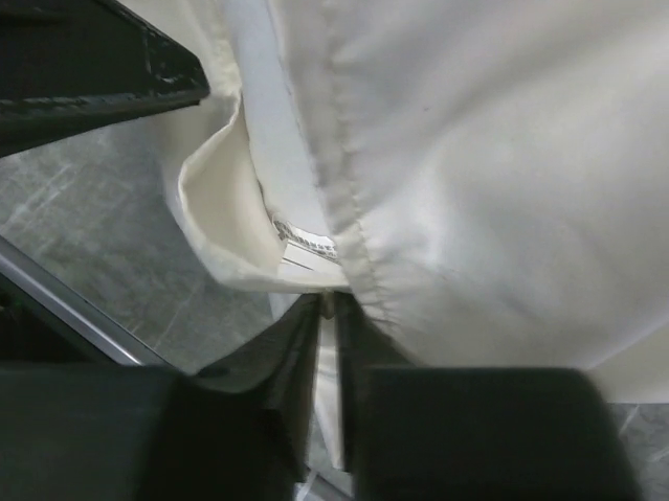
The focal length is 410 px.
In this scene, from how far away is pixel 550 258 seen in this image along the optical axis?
0.366 feet

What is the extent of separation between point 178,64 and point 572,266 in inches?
4.98

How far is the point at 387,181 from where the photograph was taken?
0.116 metres

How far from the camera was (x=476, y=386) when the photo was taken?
0.107ft

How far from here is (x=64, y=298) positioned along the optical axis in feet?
0.839

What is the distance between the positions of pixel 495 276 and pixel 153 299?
20.0 cm

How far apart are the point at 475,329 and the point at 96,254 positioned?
0.747ft

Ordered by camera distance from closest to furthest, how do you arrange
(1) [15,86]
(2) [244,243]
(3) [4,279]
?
(1) [15,86] < (2) [244,243] < (3) [4,279]

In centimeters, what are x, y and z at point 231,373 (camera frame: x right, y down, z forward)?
(-1.8, 2.2, 7.4)

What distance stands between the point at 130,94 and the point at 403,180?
0.078 m

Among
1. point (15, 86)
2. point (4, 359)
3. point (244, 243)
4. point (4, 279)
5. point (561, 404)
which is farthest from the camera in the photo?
point (4, 279)

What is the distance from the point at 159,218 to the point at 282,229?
4.63 inches

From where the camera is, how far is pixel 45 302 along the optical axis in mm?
257

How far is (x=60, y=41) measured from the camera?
3.95 inches

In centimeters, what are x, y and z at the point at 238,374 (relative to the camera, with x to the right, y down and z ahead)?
(-1.7, 2.2, 7.4)

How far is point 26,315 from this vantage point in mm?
251

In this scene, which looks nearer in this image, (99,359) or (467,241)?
(467,241)

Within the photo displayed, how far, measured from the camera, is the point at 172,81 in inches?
4.69

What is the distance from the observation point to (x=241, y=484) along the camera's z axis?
0.205ft

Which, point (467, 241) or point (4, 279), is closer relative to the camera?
point (467, 241)

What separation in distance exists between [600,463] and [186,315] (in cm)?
23.6

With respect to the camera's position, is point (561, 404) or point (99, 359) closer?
point (561, 404)

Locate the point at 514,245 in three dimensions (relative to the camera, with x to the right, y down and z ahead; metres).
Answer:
(0.050, -0.001, 0.113)
